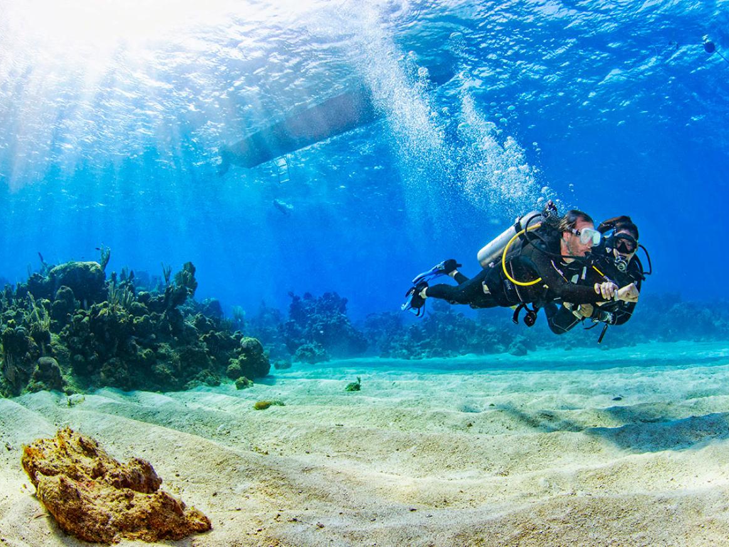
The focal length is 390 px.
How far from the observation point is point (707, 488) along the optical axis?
92.3 inches

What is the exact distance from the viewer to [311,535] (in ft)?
7.11

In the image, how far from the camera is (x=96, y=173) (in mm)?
31904

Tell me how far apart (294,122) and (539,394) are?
19.0 meters

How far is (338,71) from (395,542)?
19.6 meters

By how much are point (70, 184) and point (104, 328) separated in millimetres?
34630

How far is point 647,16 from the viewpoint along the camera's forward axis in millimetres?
16476

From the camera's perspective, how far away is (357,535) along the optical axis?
2.15 meters

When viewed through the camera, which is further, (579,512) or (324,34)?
(324,34)

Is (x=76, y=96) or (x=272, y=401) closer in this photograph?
(x=272, y=401)

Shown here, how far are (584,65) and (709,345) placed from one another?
1475cm

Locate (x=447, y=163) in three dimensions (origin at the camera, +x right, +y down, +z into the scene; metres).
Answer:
(6.68, -8.80, 31.21)

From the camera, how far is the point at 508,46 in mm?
17772

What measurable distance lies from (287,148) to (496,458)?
72.9ft

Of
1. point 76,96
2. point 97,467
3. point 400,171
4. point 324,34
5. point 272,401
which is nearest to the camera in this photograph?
point 97,467

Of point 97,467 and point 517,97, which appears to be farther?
point 517,97

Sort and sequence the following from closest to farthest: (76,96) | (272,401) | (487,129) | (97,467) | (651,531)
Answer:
(651,531), (97,467), (272,401), (76,96), (487,129)

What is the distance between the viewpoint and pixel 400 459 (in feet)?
11.8

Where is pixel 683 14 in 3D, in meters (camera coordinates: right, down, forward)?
(13.72, -11.10, 16.40)

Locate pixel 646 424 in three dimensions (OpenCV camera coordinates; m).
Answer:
(2.96, 1.58, 4.02)

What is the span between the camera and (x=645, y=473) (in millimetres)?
2872

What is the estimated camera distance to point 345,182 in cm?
3616

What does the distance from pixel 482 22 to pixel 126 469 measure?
1894 centimetres
